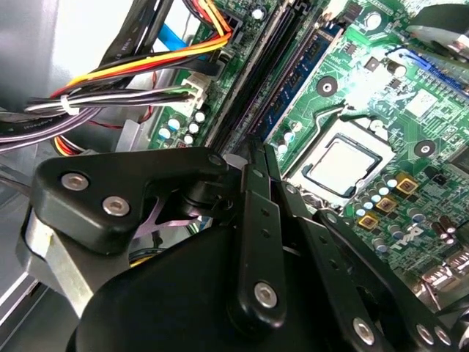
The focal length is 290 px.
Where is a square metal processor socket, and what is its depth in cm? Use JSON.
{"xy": [347, 155], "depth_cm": 18.5}
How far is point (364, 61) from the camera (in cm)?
15.9
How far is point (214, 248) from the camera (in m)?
0.082
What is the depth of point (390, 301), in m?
0.091
